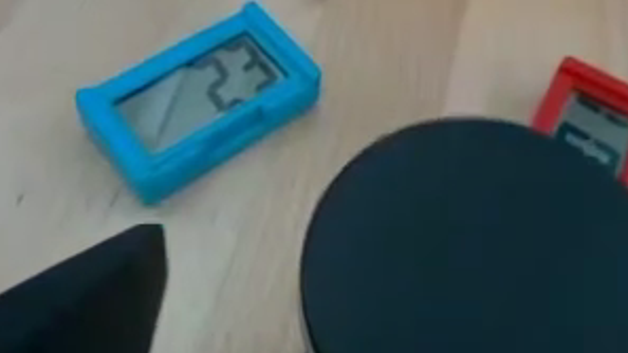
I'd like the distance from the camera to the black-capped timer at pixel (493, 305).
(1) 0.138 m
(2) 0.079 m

2

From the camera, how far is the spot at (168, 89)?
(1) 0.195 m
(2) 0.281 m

1

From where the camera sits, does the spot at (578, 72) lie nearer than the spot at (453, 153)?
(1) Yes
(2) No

2

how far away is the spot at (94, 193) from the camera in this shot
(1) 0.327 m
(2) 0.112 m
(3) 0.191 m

3

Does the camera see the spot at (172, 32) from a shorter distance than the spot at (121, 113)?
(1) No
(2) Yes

1

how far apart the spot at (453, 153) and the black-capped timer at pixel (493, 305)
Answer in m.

0.020 m

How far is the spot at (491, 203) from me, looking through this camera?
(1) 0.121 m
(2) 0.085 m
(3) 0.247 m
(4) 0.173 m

2

